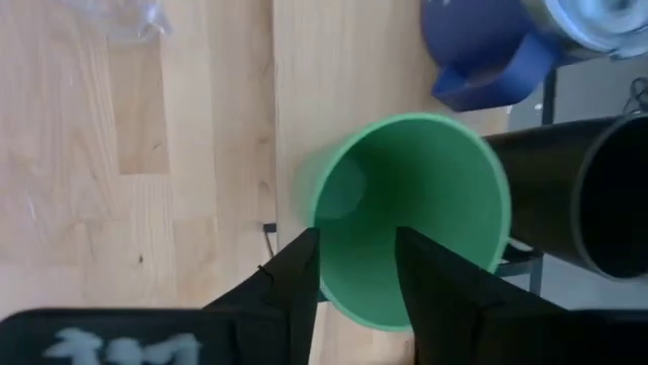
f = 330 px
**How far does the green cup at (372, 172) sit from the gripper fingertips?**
Estimated at 5.1 in.

